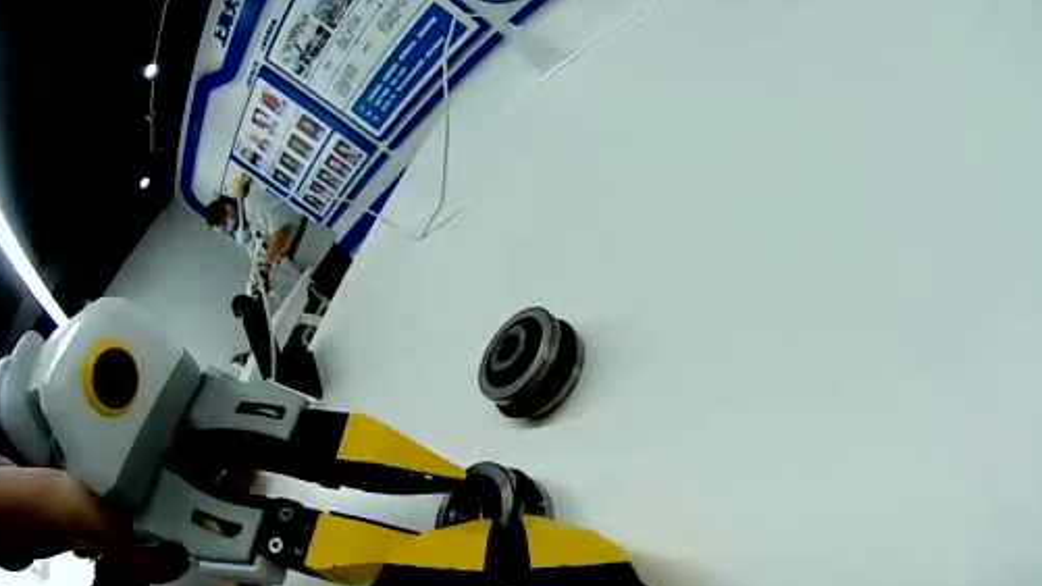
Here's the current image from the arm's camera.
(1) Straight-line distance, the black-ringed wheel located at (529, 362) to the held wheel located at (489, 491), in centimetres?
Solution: 4.8
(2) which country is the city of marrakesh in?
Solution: morocco
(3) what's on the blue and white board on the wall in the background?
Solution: it has rows of small photos along with blocks of text.
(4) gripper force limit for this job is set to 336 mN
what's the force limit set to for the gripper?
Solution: 336 mN
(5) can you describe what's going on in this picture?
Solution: a gripper with yellow and black fingers is working over a white table with round metal parts on it, and a person and a display board are in the background.
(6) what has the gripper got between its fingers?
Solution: it looks to be gripping a round, grooved metal part that resembles a small wheel.
